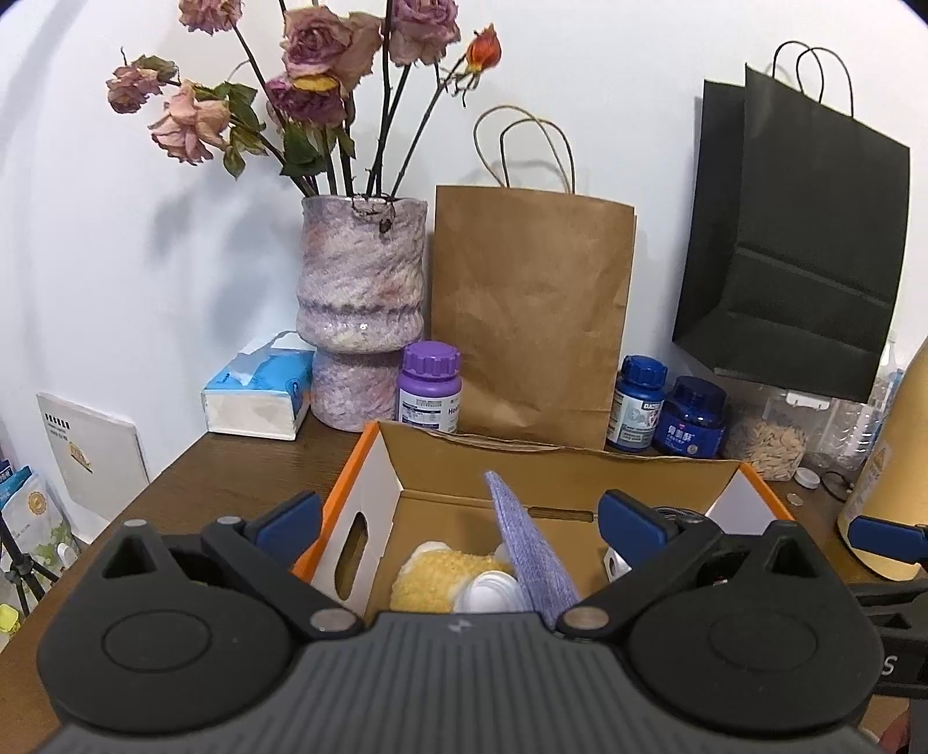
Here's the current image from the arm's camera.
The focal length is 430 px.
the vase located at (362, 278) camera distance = 368 millimeters
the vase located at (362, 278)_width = 123 millimeters
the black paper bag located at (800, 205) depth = 301 millimeters
